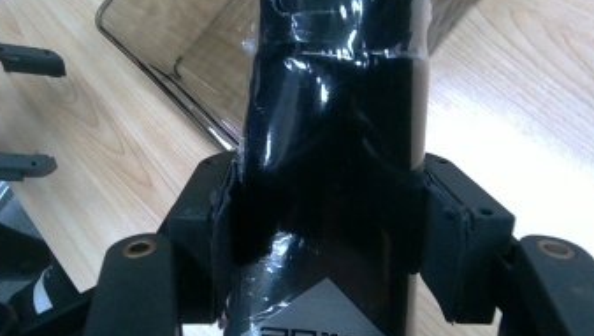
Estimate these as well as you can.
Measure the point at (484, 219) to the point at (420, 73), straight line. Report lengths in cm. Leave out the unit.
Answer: 3
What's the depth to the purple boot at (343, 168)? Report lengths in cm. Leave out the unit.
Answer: purple boot not found
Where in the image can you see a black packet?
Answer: (331, 124)
